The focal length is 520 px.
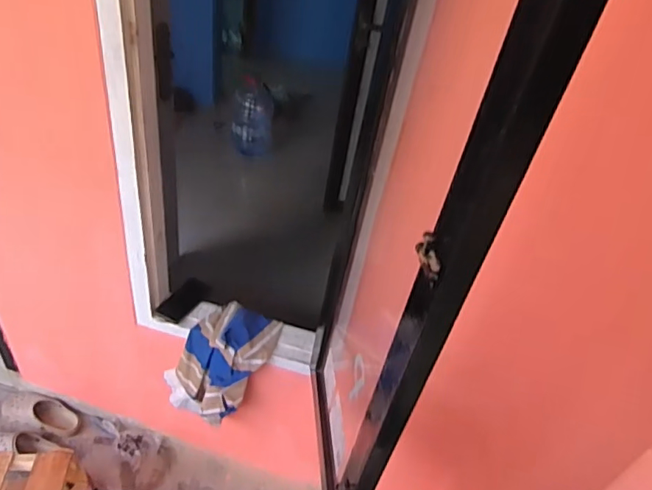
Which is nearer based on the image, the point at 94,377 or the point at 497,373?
the point at 497,373

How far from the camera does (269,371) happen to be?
163.8 cm

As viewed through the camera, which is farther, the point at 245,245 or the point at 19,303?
the point at 245,245

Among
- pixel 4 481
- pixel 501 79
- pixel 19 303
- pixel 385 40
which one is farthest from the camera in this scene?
pixel 19 303

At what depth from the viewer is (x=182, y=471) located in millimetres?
1549

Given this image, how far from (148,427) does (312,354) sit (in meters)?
0.738

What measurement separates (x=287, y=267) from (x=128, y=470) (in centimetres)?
90.5

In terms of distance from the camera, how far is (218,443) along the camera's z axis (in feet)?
5.263

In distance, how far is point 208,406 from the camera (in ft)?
4.333

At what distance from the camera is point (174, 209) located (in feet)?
6.858

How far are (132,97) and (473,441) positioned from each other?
1036 millimetres

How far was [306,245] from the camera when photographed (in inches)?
78.14

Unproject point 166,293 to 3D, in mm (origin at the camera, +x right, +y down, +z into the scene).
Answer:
(-422, 129, 1328)

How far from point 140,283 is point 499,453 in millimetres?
887

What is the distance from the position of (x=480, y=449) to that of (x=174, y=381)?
77.8cm

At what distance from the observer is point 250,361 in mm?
1243

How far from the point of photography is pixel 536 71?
16.15 inches

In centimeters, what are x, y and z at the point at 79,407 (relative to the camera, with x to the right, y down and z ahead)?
(-82.2, 53.9, 161.4)

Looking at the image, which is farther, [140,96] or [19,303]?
[19,303]

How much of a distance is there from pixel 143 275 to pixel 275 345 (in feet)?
1.198

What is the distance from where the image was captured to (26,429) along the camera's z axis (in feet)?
5.011

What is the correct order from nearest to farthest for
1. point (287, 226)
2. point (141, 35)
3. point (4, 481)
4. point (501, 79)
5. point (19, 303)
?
point (501, 79), point (141, 35), point (4, 481), point (19, 303), point (287, 226)

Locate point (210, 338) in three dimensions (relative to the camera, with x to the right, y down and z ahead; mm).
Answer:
(-296, 238, 1279)
